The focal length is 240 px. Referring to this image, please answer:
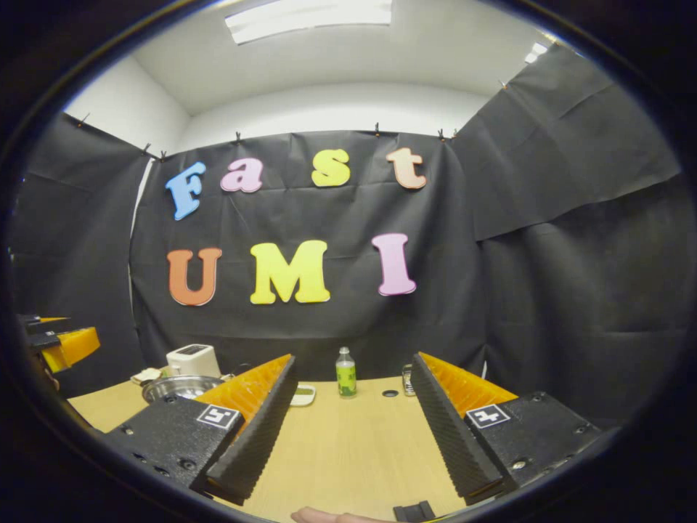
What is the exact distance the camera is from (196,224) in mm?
1039

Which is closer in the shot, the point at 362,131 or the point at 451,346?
the point at 451,346

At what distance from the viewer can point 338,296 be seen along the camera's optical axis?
1.012 metres

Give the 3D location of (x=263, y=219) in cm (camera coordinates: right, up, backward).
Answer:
(-42.4, 24.1, -109.3)

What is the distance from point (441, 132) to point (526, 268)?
51.40 inches

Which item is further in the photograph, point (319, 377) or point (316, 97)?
point (316, 97)

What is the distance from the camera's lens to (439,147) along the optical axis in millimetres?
1271

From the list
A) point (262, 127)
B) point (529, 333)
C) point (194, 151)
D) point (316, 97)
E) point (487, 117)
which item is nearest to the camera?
point (529, 333)

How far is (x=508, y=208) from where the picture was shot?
0.805 metres

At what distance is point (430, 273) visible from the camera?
1.042 meters

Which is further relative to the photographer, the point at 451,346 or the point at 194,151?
the point at 194,151

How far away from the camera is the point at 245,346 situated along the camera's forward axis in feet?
3.055

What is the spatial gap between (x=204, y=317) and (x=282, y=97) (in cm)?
200.2

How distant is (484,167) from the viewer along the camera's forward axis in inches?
38.22

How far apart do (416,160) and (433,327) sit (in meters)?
1.057

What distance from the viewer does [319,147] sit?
1236 millimetres

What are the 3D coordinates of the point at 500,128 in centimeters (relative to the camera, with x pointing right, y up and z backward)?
(74.4, 75.1, -78.7)

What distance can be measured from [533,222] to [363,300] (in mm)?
797

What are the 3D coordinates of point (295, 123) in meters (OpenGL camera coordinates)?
(-0.382, 1.129, -1.385)

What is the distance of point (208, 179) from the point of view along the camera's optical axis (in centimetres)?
111.4

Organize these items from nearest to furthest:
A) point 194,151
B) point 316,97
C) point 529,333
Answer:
point 529,333 → point 194,151 → point 316,97

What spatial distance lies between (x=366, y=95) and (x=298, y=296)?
77.08 inches

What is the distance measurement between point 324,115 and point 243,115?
2.248 feet
